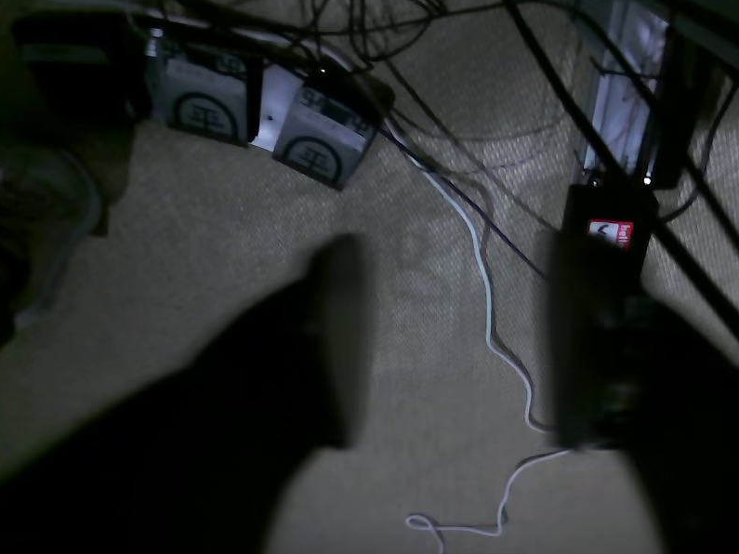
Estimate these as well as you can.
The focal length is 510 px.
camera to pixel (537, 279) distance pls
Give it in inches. 27.7 in
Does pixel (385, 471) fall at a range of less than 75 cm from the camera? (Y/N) N
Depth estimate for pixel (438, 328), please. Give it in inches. 31.0 in
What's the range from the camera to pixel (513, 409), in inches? 33.7 in
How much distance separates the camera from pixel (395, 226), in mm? 697 mm
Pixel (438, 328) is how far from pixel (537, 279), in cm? 17.6 cm
